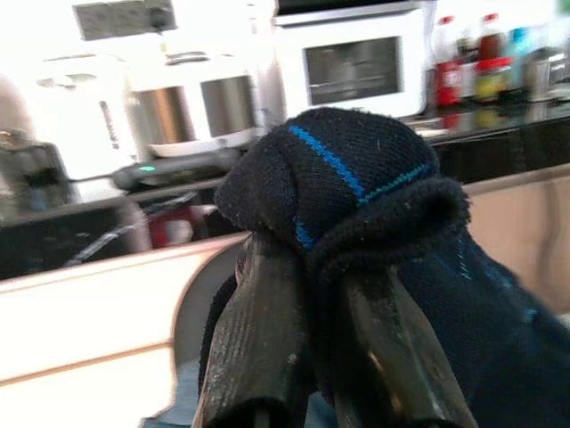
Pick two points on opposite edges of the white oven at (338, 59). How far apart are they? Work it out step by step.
True size ≈ 30.9 cm
Opposite edges: (278, 60), (423, 58)
Apparent size = √((423 − 278)² + (60 − 58)²) = 145 px
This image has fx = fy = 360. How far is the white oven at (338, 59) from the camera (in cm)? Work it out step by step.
Distance = focal length × true size / apparent size = 360 × 30.9 / 145 = 76.7 cm
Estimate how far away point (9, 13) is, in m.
0.838
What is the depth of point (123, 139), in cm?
72.3
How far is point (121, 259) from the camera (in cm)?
54.3
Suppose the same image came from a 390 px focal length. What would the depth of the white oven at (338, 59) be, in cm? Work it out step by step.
Distance = focal length × true size / apparent size = 390 × 30.9 / 145 = 83.1 cm
